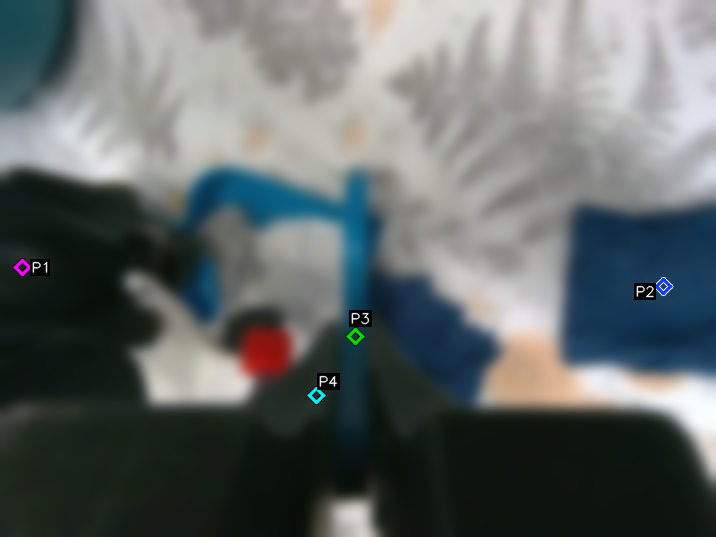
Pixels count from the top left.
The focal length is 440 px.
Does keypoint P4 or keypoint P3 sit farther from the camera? Keypoint P3
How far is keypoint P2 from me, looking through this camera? Around 17.8 centimeters
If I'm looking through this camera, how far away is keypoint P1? Around 16.1 centimeters
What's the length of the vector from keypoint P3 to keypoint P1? Around 13.2 centimeters
